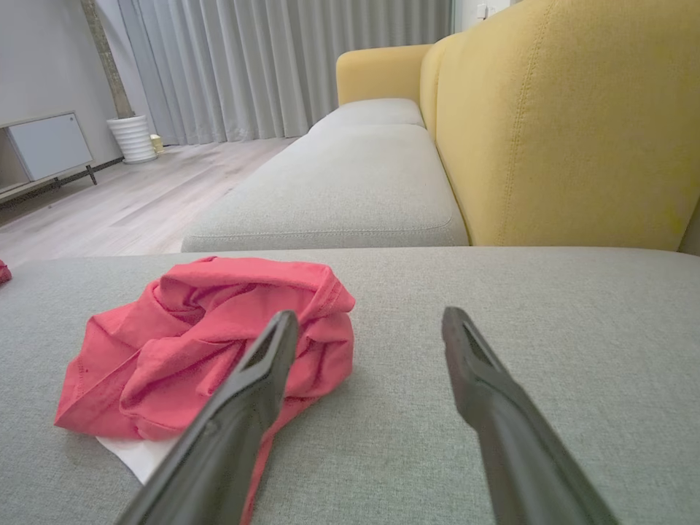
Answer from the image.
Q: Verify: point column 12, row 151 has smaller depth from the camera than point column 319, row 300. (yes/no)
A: no
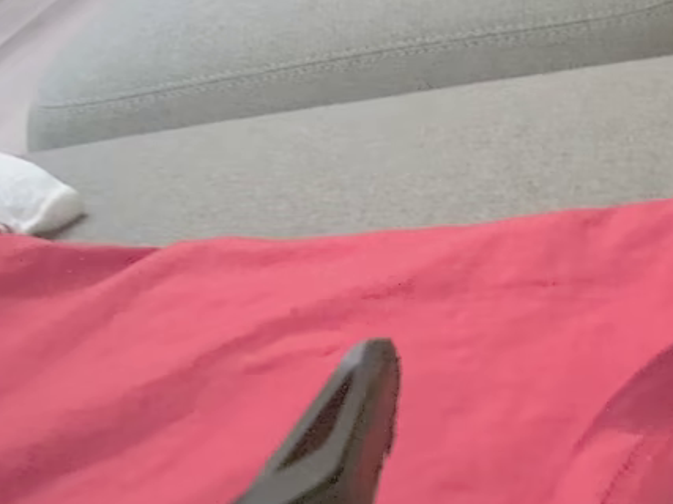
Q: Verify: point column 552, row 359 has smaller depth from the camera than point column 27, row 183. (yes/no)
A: yes
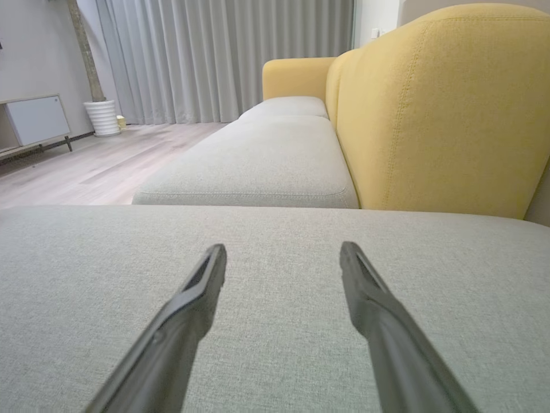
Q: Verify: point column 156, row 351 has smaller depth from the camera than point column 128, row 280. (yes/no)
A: yes
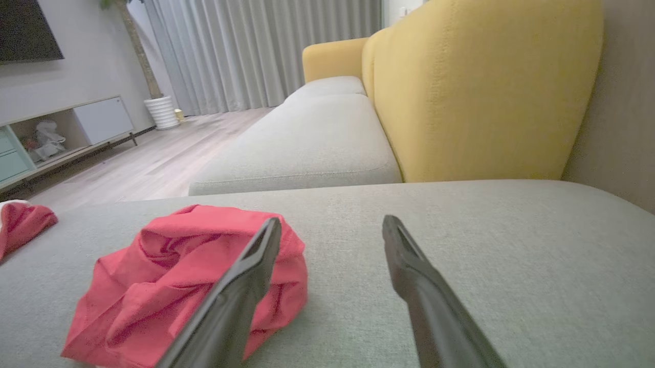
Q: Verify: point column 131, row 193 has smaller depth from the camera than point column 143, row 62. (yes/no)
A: yes
